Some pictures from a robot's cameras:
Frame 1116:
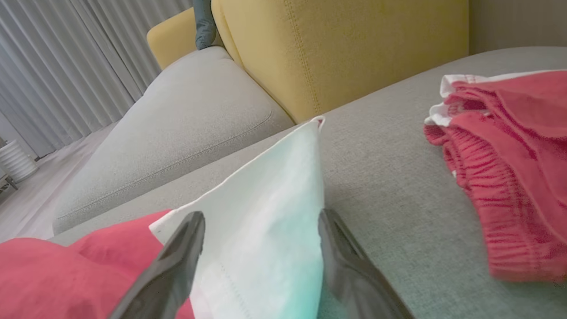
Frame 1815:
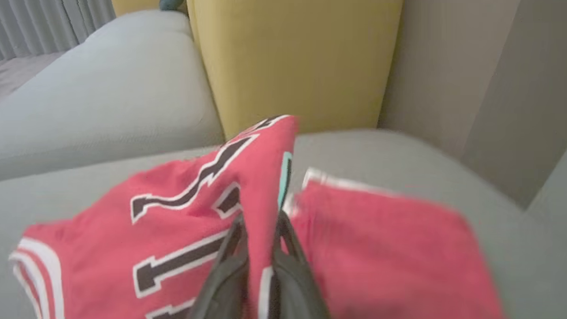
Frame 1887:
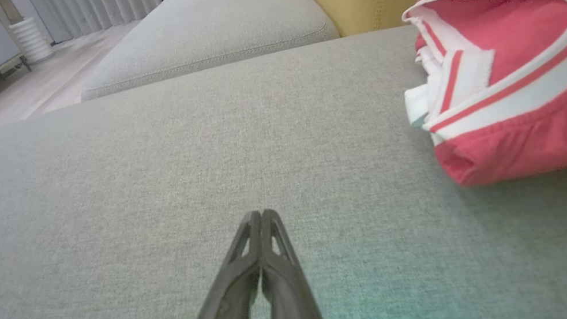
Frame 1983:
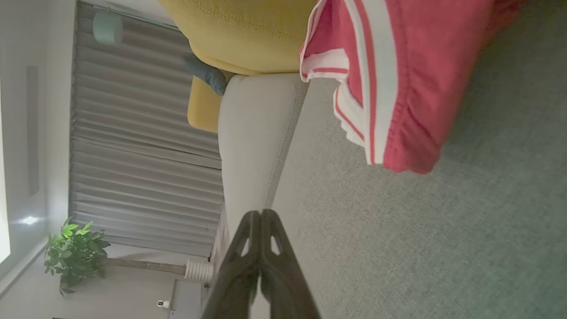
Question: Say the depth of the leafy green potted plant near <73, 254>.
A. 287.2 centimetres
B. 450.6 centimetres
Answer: A. 287.2 centimetres

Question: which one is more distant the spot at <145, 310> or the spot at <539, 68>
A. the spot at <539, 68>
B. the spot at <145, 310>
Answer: B. the spot at <145, 310>

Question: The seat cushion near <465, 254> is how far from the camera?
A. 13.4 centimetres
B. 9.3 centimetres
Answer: A. 13.4 centimetres

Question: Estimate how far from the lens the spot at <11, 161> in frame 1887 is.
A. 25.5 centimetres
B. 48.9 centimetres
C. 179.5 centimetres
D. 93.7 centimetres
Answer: A. 25.5 centimetres

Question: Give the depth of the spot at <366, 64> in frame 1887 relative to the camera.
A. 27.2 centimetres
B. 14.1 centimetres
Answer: A. 27.2 centimetres

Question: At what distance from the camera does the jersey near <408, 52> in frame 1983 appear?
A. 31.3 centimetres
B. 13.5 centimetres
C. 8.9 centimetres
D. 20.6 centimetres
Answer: B. 13.5 centimetres

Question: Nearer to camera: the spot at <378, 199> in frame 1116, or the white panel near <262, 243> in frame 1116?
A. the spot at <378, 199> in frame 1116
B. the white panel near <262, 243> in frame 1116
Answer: B. the white panel near <262, 243> in frame 1116

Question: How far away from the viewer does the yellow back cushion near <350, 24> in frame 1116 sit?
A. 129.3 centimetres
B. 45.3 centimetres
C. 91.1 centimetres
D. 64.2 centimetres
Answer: B. 45.3 centimetres

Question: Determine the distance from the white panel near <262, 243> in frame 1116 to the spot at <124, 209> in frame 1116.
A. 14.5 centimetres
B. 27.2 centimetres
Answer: B. 27.2 centimetres

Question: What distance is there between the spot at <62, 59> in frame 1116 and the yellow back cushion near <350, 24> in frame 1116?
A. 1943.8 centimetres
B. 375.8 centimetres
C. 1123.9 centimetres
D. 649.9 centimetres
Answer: B. 375.8 centimetres

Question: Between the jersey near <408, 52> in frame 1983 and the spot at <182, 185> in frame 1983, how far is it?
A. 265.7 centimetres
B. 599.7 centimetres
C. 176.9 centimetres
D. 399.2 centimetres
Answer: D. 399.2 centimetres

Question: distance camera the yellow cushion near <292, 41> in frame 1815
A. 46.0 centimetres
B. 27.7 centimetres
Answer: A. 46.0 centimetres

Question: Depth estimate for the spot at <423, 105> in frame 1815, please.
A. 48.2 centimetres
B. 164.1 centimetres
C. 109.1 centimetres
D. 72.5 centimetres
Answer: A. 48.2 centimetres

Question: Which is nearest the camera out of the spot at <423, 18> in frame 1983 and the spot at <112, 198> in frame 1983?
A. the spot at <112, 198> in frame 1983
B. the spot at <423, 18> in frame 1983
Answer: B. the spot at <423, 18> in frame 1983

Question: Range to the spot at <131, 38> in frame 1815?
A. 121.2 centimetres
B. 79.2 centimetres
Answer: A. 121.2 centimetres

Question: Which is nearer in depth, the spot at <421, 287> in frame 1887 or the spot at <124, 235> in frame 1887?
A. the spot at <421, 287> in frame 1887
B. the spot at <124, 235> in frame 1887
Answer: A. the spot at <421, 287> in frame 1887

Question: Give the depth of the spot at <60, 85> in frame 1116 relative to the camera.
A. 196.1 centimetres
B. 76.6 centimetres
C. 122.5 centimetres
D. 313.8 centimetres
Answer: D. 313.8 centimetres

